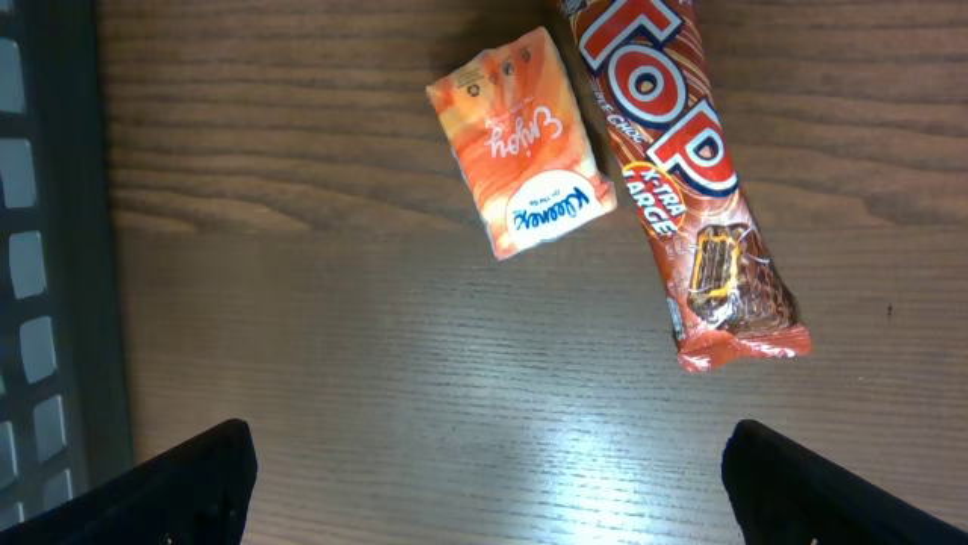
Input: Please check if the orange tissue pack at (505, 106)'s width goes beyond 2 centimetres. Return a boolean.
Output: True
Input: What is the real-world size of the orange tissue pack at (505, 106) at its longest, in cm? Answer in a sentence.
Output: Lengthwise, the orange tissue pack at (505, 106) comes in at around 7.5 centimetres.
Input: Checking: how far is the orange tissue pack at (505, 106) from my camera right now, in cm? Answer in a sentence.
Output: The z-distance from the camera to the orange tissue pack at (505, 106) is 18.4 centimetres.
